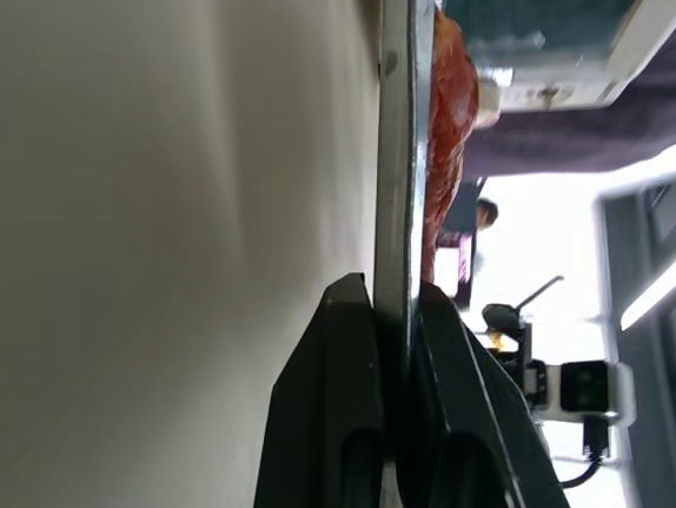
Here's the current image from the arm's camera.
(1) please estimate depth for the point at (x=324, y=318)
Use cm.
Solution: 7.2 centimeters
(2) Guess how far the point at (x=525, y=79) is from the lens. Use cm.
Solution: 37.6 centimeters
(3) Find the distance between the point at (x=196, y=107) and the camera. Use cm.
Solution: 11.3 centimeters
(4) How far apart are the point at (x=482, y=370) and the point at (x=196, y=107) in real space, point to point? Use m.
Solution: 0.089 meters
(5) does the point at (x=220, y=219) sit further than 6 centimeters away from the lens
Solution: yes
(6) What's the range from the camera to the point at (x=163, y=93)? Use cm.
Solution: 10.2 centimeters
